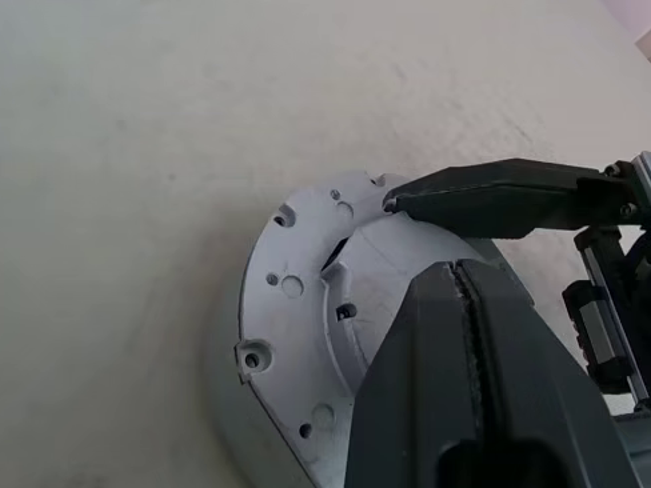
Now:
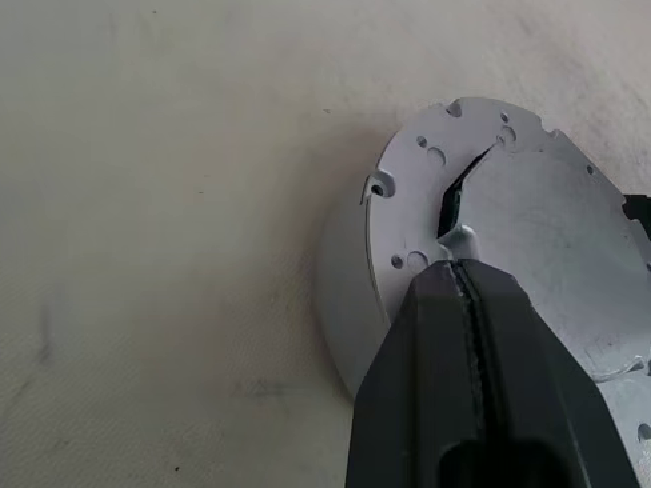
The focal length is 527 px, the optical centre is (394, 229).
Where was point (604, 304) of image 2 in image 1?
hidden
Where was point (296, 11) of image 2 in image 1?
[163, 99]
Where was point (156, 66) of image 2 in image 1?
out of view
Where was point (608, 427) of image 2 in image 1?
on the gripper
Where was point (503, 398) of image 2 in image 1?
on the gripper
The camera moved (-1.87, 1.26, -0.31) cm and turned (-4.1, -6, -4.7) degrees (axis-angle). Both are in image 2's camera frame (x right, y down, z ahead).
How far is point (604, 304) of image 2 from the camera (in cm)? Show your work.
In image 1: hidden, so can't triangulate
Depth ~ 12.8 cm
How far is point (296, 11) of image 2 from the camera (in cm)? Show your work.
In image 1: (163, 99)
Lens distortion: small
With the camera's turn undone = (163, 99) rotated by (4.1, 6, 4.7) degrees = (235, 48)
Shift in x = 235 - 296 = -61 px
Pixels from centre = 235 - 394 = -159 px
Depth = (focal length * move right - pixels from centre * move ahead) / shift = (527 * (-1.87) - (-159) * (-0.31)) / (-61) = (-985.49 - 49.29) / (-61) = -1034.78 / (-61) = 17.0 cm
